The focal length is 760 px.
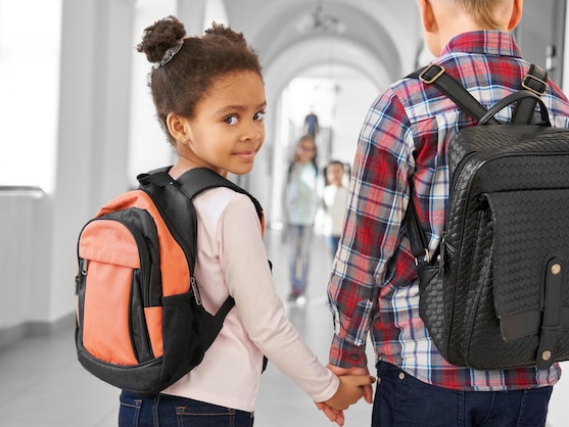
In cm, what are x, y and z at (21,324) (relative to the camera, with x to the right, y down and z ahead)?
(-193, 82, 557)

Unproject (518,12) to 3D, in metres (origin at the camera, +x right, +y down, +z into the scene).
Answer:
(0.45, -0.39, 1.47)

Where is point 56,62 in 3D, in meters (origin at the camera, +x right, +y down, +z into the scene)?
(-1.70, -1.13, 5.65)

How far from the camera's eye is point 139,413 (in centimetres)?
142

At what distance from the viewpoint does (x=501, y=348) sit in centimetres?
123

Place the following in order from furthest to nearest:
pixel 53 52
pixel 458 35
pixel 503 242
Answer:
pixel 53 52
pixel 458 35
pixel 503 242

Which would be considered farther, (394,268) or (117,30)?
(117,30)

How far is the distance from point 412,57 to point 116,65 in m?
5.46

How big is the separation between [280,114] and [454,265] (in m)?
21.3

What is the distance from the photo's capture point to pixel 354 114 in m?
26.2

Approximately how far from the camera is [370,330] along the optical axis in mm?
1510

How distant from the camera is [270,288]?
1419 millimetres

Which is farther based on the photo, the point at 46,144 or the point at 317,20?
the point at 317,20

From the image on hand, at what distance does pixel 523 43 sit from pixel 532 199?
3090 mm

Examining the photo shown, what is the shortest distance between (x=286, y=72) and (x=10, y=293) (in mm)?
16609

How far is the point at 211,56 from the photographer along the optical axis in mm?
1472

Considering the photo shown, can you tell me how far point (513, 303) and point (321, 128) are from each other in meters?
23.8

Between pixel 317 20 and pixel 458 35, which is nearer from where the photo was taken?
pixel 458 35

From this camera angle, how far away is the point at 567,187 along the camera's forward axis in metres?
1.22

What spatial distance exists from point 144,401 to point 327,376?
1.19 ft

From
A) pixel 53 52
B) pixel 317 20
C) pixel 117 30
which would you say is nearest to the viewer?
pixel 53 52

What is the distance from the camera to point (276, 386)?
4.50 meters

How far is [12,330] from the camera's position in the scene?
5401 mm
